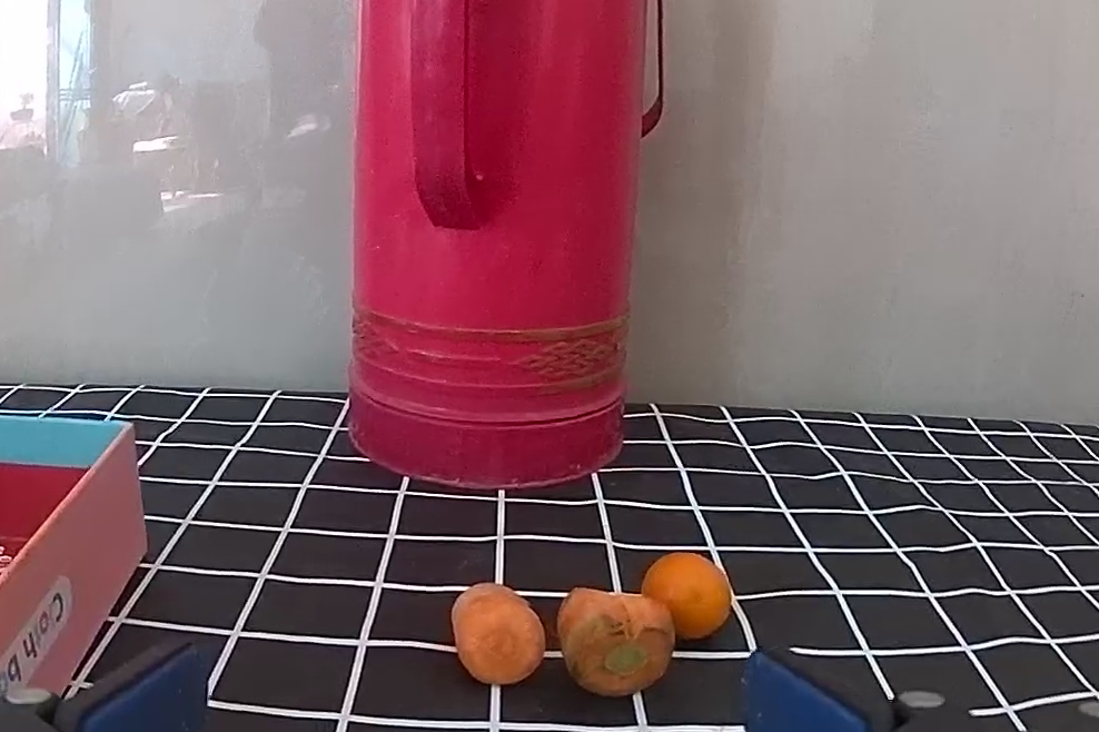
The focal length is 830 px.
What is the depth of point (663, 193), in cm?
48.5
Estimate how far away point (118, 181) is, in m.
0.49
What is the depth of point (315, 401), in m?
0.50
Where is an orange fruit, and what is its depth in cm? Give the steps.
Pixel: (697, 594)
Edges: (661, 557), (720, 627)
Apparent span = √((720 − 661)² + (627 − 557)²) = 92 px
Real span ≈ 3.3 cm
Distance from the camera = focal length × real span / apparent span = 830 × 3.3 / 92 = 29.8 cm
